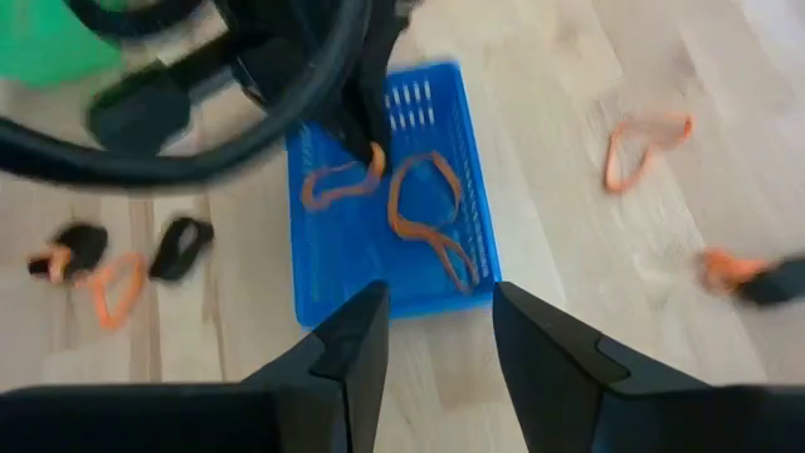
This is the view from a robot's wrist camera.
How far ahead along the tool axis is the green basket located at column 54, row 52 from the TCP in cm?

~26.9 cm.

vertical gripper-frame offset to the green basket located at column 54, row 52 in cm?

7.6 cm up.

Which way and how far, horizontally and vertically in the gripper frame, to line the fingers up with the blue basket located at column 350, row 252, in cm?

4.9 cm left / 6.0 cm down.

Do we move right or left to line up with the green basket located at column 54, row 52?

Left.

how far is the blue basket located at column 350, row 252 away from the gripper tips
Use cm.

~18.4 cm.

